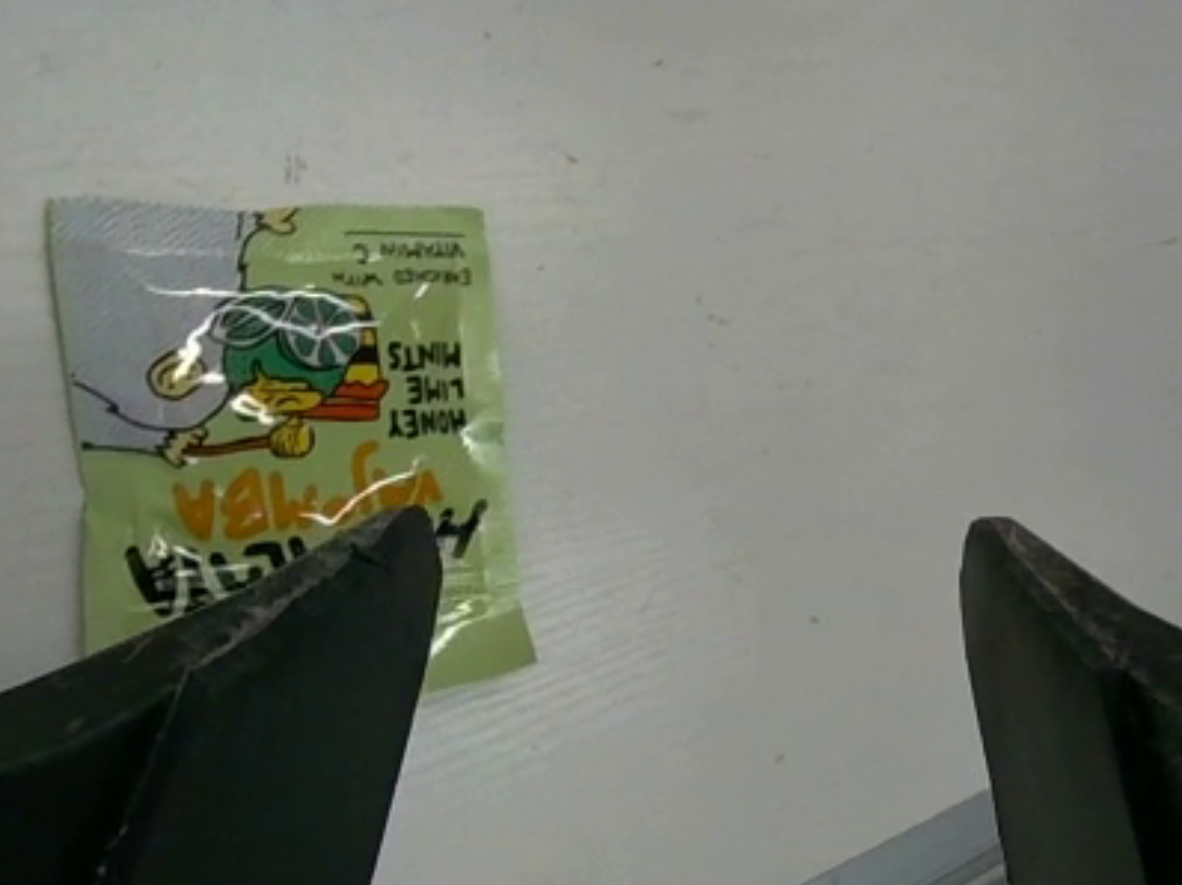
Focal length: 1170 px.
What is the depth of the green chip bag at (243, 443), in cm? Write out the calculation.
Physical size ≈ 8.6 cm
Edge pixels: (80, 459), (503, 420)
Size in the image = √((503 − 80)² + (459 − 420)²) = 425 px
Depth = focal length × physical size / size in the image = 1170 × 8.6 / 425 = 23.7 cm
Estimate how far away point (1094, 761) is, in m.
0.094
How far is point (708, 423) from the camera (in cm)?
30.6
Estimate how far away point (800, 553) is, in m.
0.321
